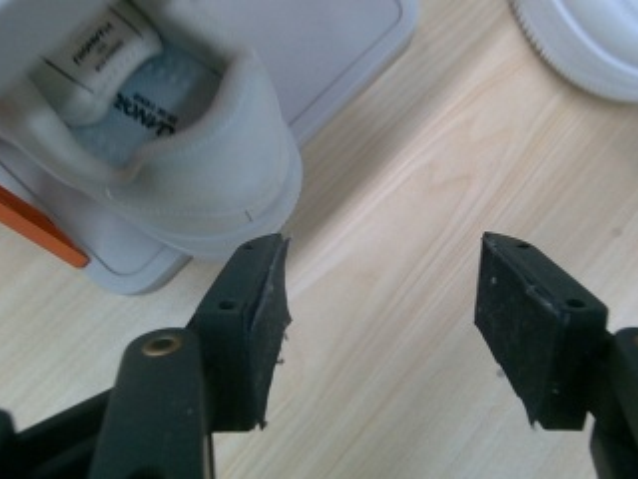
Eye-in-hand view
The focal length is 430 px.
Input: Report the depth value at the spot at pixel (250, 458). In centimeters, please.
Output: about 22.4 cm
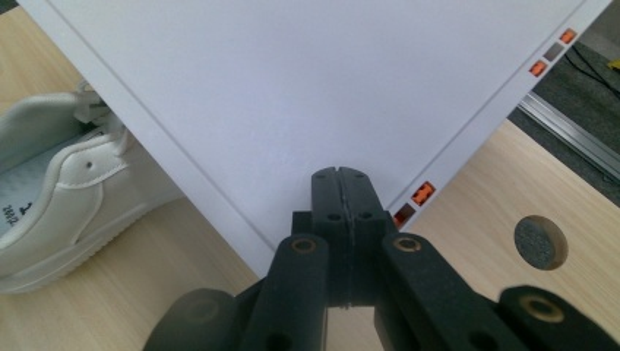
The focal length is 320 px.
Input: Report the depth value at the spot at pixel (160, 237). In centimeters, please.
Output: about 27.2 cm
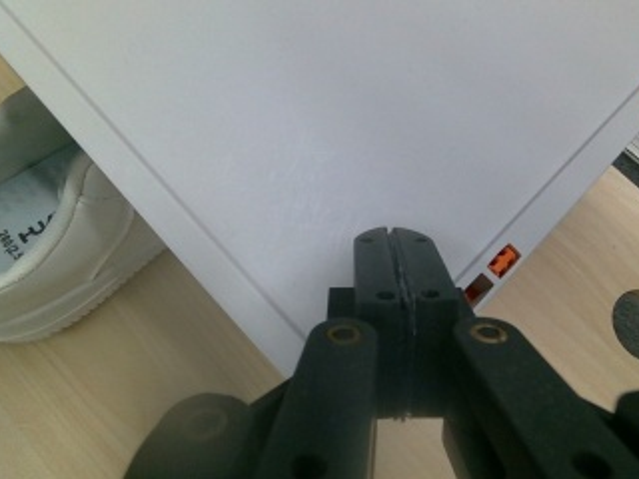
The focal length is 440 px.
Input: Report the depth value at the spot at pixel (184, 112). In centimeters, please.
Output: about 13.6 cm
